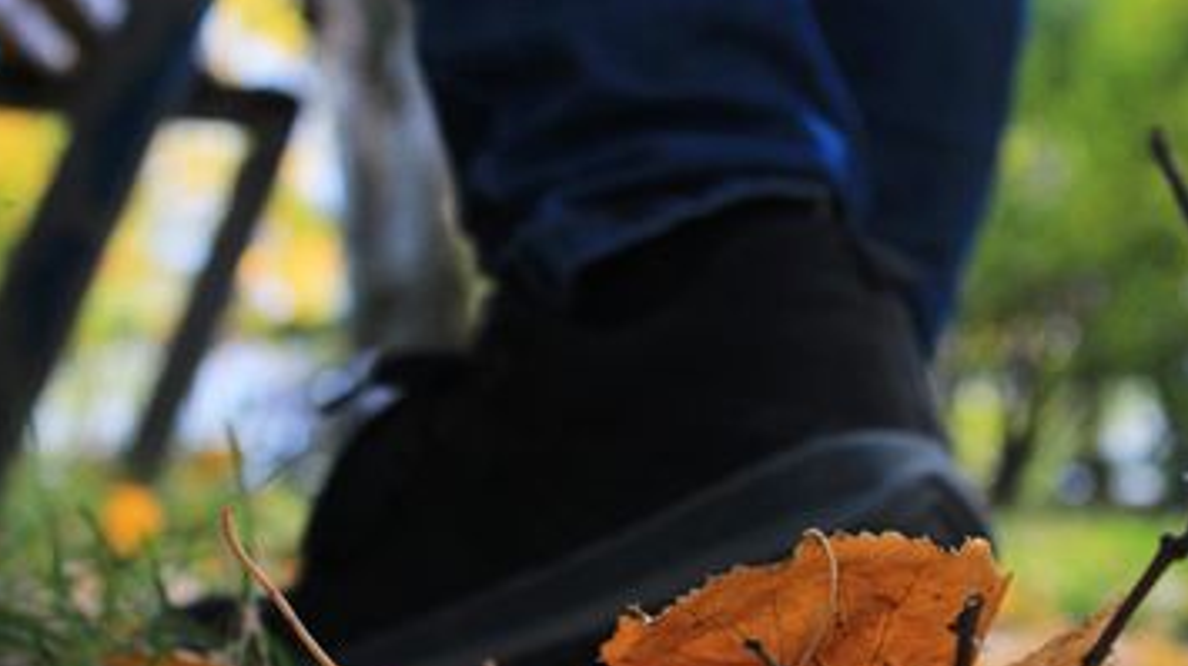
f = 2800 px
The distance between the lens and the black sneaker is 837 mm.
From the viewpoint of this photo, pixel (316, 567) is 880 mm away.
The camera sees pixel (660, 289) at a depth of 855 mm.
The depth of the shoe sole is 804 mm.
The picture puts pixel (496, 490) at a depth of 853 mm.
